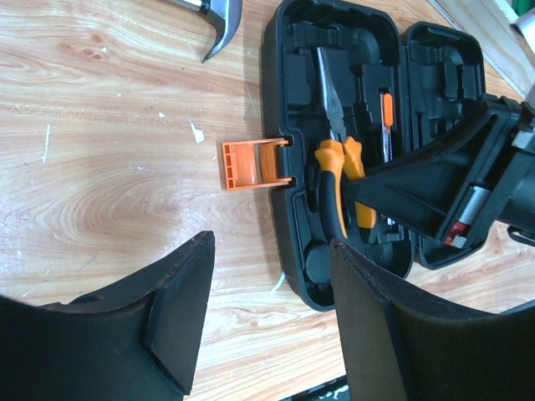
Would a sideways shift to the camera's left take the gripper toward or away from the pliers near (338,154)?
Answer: away from
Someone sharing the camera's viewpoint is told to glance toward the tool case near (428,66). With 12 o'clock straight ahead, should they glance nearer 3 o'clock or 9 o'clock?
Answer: 3 o'clock
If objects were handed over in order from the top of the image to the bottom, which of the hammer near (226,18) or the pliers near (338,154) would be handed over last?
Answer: the pliers
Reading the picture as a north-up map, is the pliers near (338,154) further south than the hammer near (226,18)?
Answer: yes
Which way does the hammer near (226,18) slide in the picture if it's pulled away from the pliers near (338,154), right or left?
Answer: left
